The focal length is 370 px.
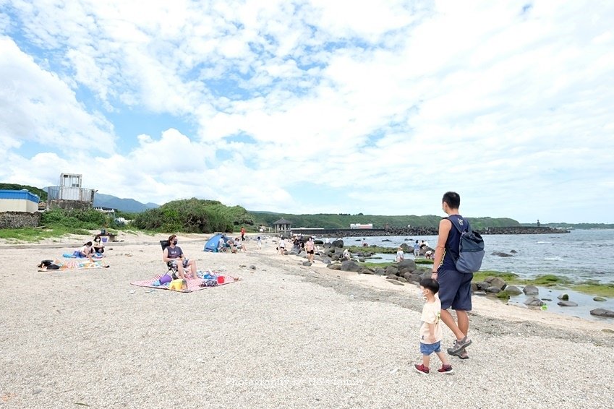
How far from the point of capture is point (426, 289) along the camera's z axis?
4.70 m

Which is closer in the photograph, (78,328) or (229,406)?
(229,406)

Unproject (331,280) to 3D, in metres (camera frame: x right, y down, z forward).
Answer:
(0.91, 2.84, 13.76)

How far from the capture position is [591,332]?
25.5ft

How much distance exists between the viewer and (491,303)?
1320 centimetres

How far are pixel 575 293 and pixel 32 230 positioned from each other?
105 feet

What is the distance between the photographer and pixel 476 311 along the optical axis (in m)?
10.2

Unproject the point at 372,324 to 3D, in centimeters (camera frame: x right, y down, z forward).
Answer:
(121, 225, 691)

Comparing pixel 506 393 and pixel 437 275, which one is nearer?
pixel 506 393

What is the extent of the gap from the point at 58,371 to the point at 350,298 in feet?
22.1

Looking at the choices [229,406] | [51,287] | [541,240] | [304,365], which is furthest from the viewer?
[541,240]

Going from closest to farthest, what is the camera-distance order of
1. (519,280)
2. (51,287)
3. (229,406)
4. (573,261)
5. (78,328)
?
(229,406)
(78,328)
(51,287)
(519,280)
(573,261)

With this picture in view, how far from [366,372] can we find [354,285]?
337 inches

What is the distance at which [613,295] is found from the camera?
15.7 meters

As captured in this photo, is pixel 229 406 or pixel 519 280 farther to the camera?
pixel 519 280

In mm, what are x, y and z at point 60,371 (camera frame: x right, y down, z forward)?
(-2972, 2022, 4490)

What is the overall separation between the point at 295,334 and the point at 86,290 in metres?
6.36

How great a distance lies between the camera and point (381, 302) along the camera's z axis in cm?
926

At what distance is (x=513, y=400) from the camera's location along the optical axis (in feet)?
13.0

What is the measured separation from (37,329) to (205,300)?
325 cm

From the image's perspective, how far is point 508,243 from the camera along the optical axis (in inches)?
2499

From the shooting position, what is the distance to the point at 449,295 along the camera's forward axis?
4.88 meters

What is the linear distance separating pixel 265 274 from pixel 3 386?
9.59 meters
